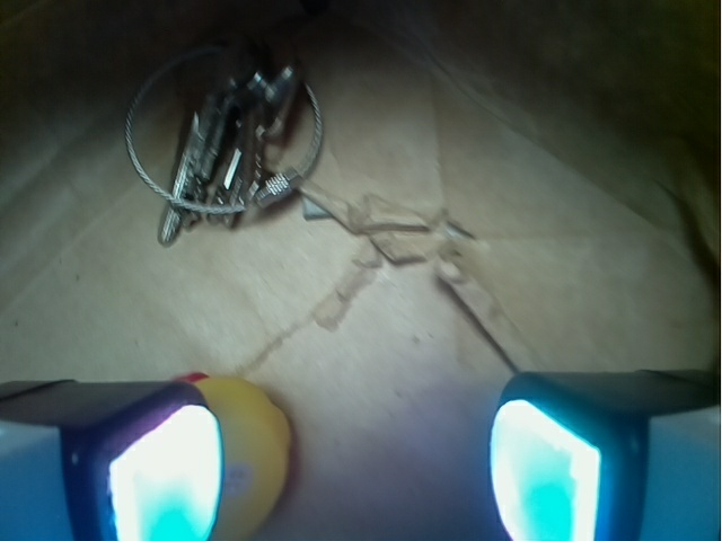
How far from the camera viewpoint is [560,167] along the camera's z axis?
9.9 centimetres

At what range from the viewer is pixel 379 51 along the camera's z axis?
108 millimetres

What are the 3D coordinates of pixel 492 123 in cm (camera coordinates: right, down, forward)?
(4.2, -4.3, 10.3)

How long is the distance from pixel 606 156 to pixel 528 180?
22 mm

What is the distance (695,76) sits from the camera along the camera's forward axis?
0.249ft

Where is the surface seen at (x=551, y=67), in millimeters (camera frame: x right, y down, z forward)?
(56, -57, 96)

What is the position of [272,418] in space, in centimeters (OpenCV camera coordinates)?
(-1.6, 3.2, 8.2)

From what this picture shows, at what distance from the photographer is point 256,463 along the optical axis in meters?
0.075

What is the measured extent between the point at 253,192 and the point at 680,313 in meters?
0.114

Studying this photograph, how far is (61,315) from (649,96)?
0.163 meters

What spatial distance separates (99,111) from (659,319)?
0.531 ft

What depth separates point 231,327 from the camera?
0.094 m

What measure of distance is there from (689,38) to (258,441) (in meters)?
0.133

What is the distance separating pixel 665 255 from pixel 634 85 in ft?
0.146

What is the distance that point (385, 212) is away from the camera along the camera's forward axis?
0.099 m

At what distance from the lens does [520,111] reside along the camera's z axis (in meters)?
0.102

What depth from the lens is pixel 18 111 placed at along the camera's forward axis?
0.305 ft

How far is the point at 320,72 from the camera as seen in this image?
0.108m
